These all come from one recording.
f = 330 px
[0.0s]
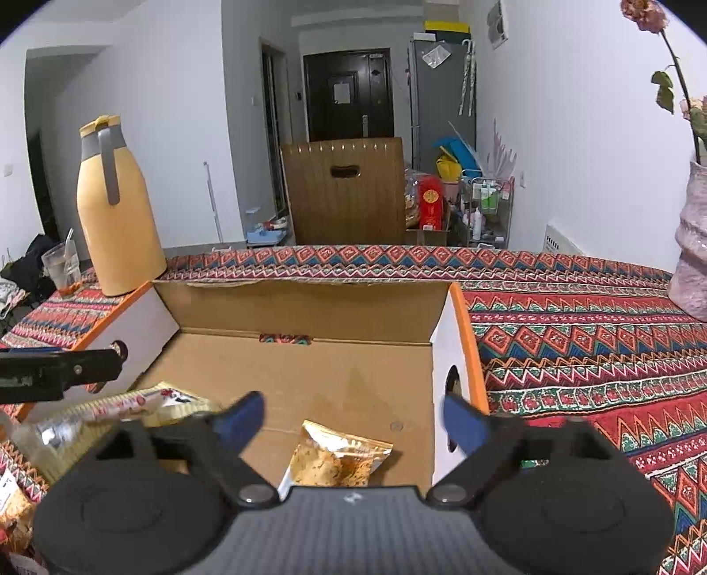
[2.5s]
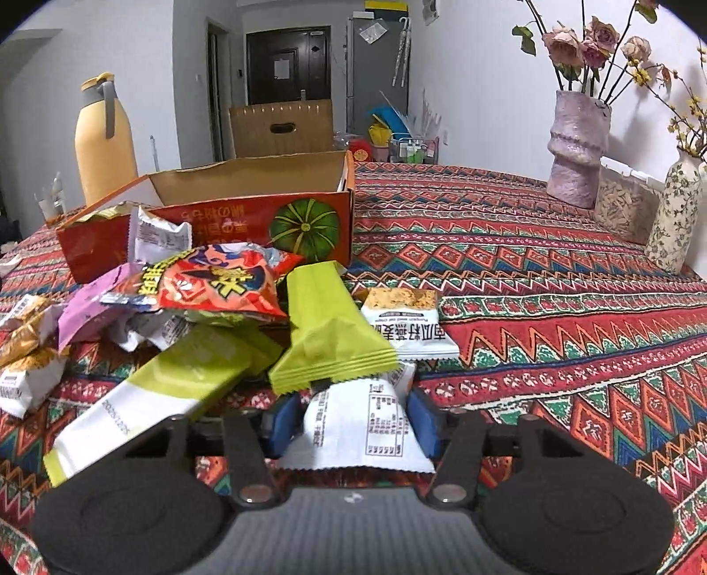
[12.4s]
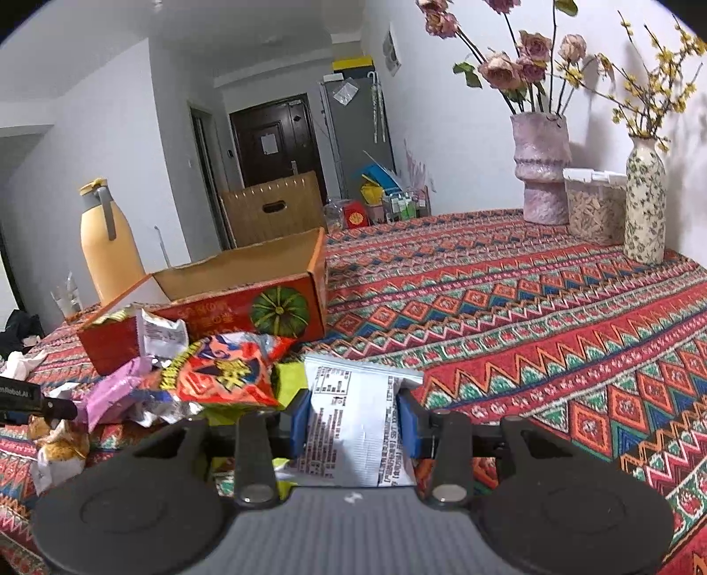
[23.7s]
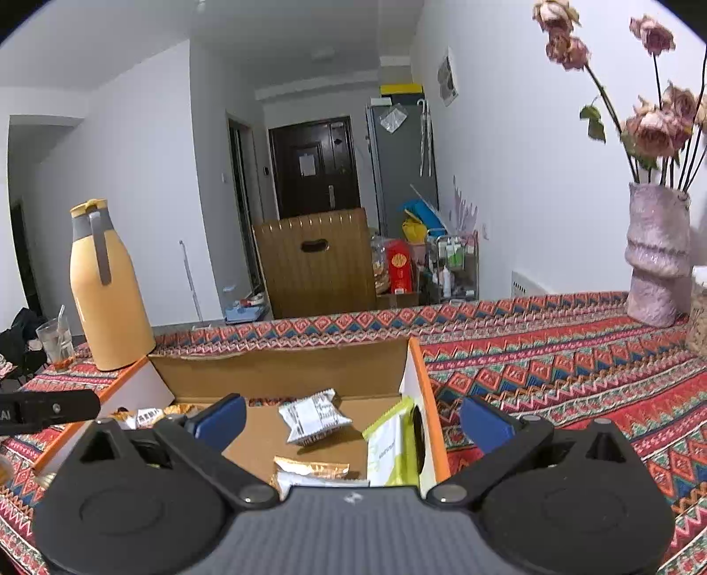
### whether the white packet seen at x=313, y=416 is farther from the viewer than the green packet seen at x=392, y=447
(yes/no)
yes

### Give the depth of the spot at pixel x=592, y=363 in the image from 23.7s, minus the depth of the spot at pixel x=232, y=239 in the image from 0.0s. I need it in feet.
-7.9 ft

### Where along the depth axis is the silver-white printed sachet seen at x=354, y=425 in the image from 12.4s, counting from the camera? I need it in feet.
0.4 ft

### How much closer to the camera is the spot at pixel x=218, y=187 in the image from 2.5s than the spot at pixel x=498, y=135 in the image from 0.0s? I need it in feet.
4.4 ft

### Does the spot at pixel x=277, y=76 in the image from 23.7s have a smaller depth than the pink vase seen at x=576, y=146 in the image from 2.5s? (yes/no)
no

